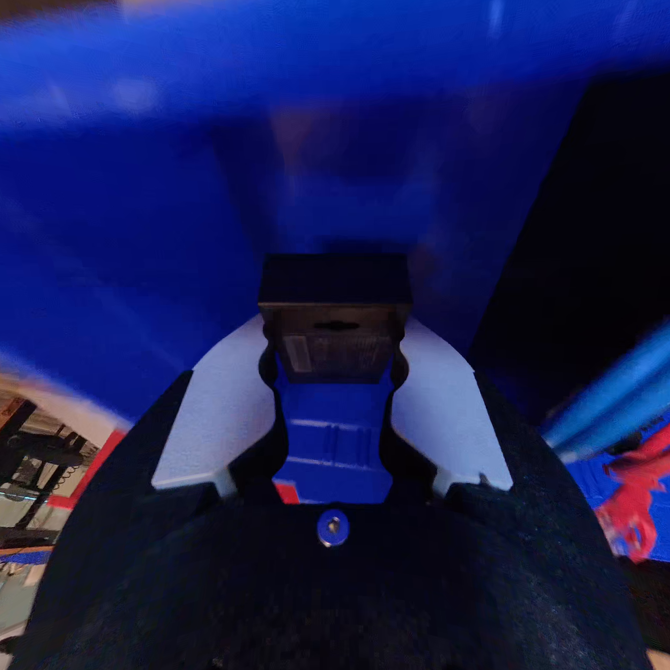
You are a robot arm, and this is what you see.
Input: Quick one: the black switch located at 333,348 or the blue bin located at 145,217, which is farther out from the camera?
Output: The black switch.
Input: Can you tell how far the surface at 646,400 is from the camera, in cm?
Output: 6.5 centimeters.
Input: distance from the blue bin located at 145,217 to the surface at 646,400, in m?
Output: 0.145 meters.
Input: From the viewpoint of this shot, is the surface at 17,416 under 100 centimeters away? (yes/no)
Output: No.
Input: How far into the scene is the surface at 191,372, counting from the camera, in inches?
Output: 3.5 inches.
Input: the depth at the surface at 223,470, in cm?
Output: 6.2 centimeters.
